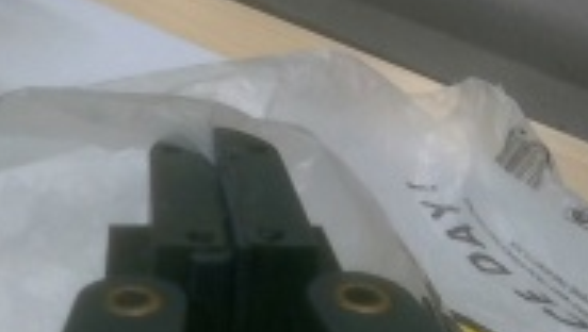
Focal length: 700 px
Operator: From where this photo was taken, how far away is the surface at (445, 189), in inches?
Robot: about 13.5 inches
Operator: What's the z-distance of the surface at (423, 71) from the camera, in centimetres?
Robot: about 174.0 centimetres
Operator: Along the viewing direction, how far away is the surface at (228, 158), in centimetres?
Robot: about 10.7 centimetres
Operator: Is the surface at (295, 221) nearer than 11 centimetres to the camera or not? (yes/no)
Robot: yes
